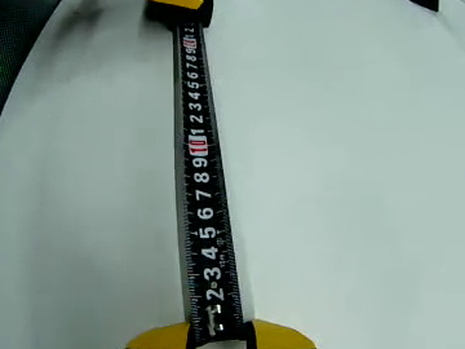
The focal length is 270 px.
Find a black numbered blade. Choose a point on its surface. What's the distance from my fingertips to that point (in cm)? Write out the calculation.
Where the fingertips would meet: pixel (229, 312), depth ≈ 12.5 cm
Black numbered blade: pixel (216, 318), depth ≈ 10.5 cm
Ahead = object depth - fingertip depth = 10.5 - 12.5 = -2.0 cm
Right of the fingertips ≈ -0.6 cm
Down from the fingertips ≈ -0.7 cm
Total distance = √(ahead² + right² + down²) = √((-2.0)² + (-0.6)² + (-0.7)²) = 2.2 cm
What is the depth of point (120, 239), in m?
0.142
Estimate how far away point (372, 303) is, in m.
0.127
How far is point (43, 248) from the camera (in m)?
0.139
